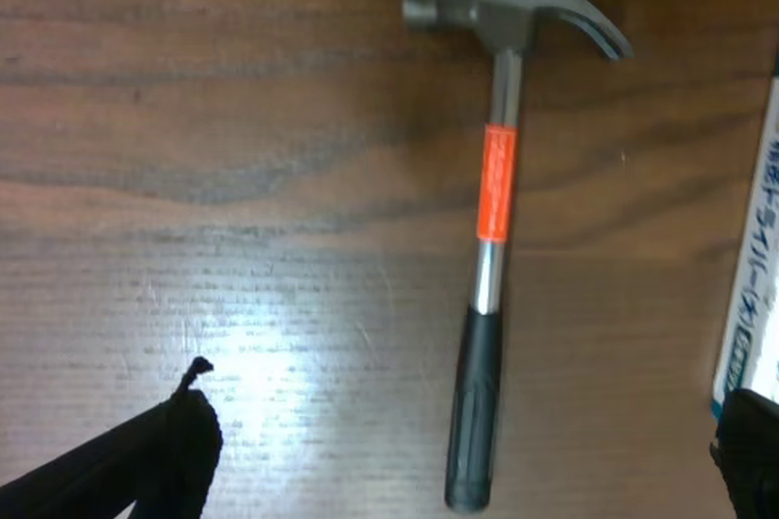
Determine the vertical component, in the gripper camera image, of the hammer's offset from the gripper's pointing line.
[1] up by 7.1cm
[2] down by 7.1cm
1
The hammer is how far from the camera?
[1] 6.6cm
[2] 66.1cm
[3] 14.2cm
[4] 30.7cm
3
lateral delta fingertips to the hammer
right by 0.9cm
